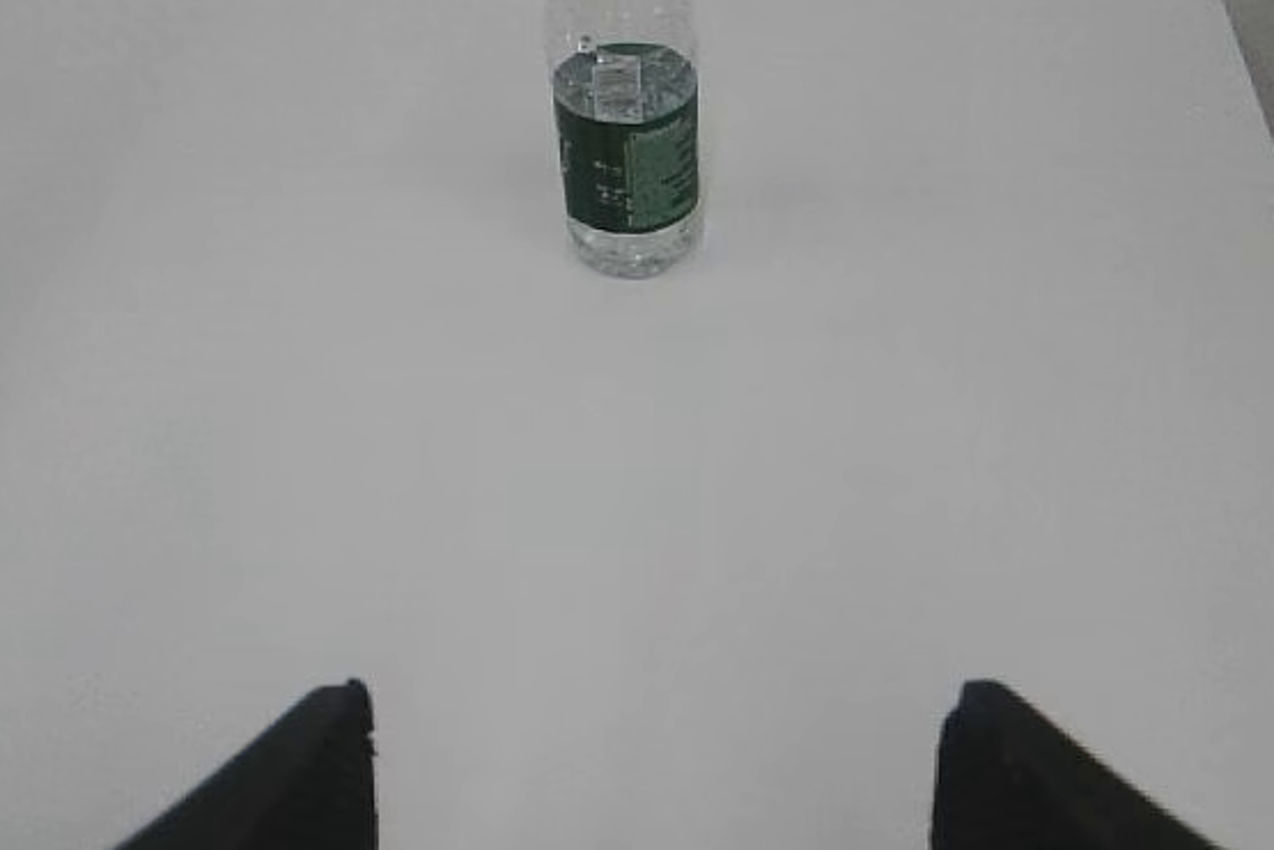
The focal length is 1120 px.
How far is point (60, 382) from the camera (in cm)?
46.5
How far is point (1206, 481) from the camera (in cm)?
42.5
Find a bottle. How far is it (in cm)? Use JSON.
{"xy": [620, 31], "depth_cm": 43.0}
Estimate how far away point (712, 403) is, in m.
0.45
